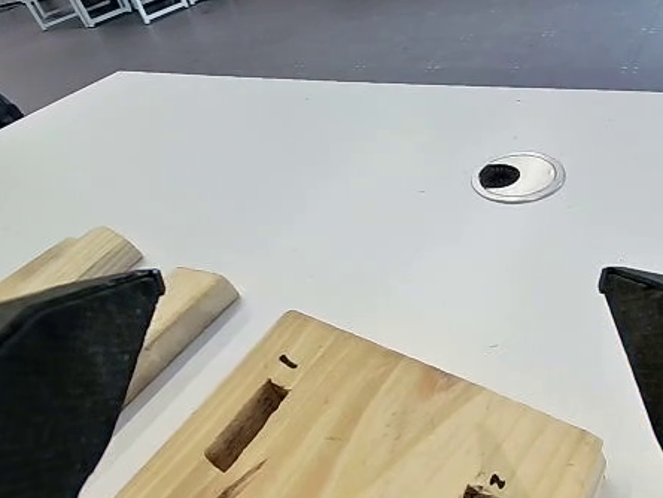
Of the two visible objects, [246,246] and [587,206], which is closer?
[587,206]

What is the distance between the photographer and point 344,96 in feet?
1.508

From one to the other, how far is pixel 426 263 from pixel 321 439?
0.124 m

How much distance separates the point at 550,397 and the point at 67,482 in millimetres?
164

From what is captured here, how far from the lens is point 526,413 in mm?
144

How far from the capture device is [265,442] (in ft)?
0.545

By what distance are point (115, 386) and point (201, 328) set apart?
0.179 meters

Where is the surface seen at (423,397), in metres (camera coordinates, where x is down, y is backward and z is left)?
(0.053, -0.159, -0.033)

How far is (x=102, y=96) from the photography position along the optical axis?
0.684m

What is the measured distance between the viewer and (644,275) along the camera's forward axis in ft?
0.264

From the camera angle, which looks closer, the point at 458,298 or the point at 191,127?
the point at 458,298

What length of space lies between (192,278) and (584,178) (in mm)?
240

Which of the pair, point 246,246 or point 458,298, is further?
point 246,246

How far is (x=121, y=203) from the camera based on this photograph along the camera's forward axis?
41.0 centimetres

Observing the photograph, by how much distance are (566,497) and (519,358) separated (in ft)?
0.236

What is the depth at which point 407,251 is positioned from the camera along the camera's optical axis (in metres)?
0.263

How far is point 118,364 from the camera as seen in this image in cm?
8.5

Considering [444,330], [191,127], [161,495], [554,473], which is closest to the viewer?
[554,473]

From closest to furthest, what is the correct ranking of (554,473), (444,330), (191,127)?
1. (554,473)
2. (444,330)
3. (191,127)

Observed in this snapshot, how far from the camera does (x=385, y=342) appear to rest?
0.714ft

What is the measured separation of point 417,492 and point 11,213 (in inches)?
18.37

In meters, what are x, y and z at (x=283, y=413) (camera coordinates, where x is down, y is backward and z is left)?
(0.063, -0.173, 0.018)

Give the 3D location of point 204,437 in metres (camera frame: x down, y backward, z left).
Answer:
(0.072, -0.176, 0.048)
